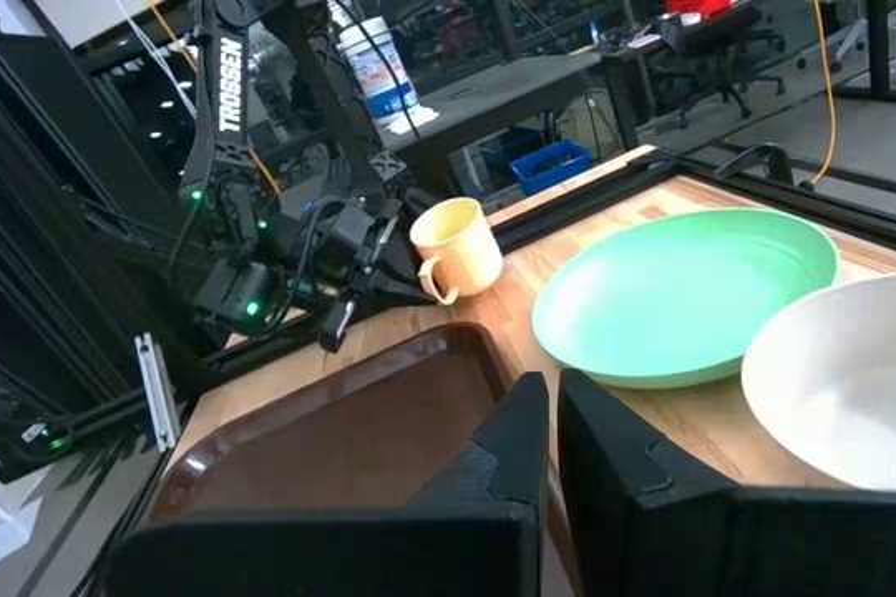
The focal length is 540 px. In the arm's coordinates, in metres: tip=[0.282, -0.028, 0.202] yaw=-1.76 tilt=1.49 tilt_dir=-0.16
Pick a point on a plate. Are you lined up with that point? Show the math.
Plate: pixel (654, 307)
Going straight down, the gripper lands: below the picture
Gap right in the picture ≈ 0.061 m
Gap up in the picture ≈ 0.350 m
Picture right, in the arm's axes = (cos(yaw), sin(yaw)) = (cos(-1.76), sin(-1.76)) = (-0.188, -0.982)
Picture up, in the arm's axes = (-sin(yaw), cos(yaw)) = (0.982, -0.188)
Move = gap right × picture right + gap up × picture up = 0.061 × (-0.188, -0.982) + 0.350 × (0.982, -0.188) = (0.332, -0.126) m
Goal = tip + move = (0.282, -0.028) + (0.332, -0.126) = (0.614, -0.154) m
Distance to move = √(0.332² + (-0.126)²) = 0.355 m
Lined up (within 0.02 m)? 0.355 ≥ 0.02, so no
